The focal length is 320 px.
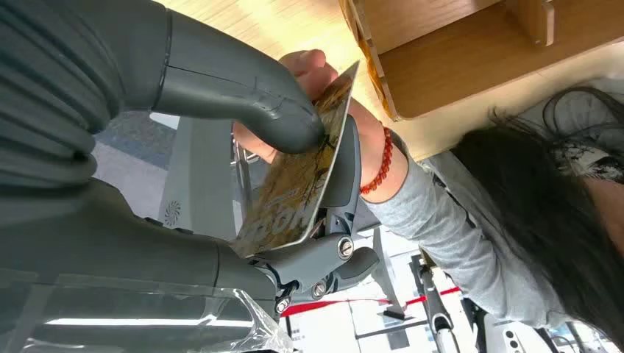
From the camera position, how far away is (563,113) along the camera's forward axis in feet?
1.461

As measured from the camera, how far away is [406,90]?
0.247 meters

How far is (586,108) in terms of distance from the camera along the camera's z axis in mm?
434

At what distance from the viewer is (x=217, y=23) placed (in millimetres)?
246

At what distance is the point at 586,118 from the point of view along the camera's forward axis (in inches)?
16.96

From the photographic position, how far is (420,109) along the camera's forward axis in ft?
0.775
